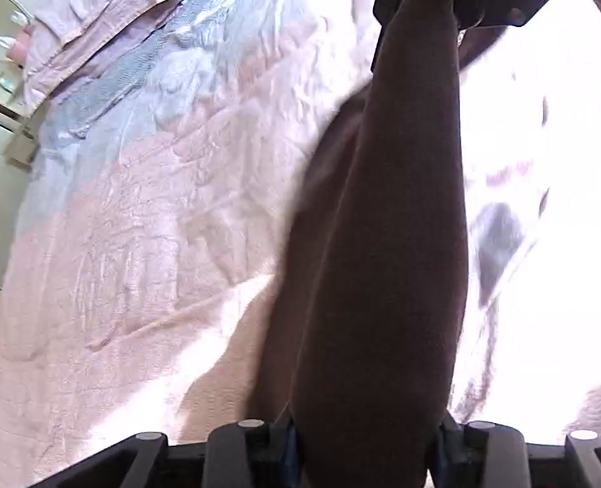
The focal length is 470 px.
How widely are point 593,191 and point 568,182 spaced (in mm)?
20

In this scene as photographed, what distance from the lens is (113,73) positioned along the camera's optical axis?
114.3cm

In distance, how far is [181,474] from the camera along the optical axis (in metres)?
0.092

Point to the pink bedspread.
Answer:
(137, 242)

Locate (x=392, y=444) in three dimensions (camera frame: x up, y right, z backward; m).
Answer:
(-0.049, 0.022, -0.105)

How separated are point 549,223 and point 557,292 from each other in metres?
0.050

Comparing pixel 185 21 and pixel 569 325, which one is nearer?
pixel 569 325

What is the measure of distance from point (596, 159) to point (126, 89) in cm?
104.5

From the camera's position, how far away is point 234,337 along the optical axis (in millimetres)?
458

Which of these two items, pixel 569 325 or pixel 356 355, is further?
pixel 569 325

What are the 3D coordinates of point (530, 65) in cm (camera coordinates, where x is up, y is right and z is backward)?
(16.0, 18.9, -34.4)

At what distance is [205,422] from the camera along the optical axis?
1.454 feet

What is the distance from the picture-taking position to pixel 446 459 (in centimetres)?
9.3

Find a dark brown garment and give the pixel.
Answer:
[376,280]

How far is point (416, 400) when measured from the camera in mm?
107

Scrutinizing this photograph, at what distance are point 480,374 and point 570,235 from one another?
0.110 meters

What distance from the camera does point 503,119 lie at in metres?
0.337

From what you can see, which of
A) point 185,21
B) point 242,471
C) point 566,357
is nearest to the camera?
point 242,471

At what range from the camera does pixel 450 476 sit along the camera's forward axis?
3.58 inches
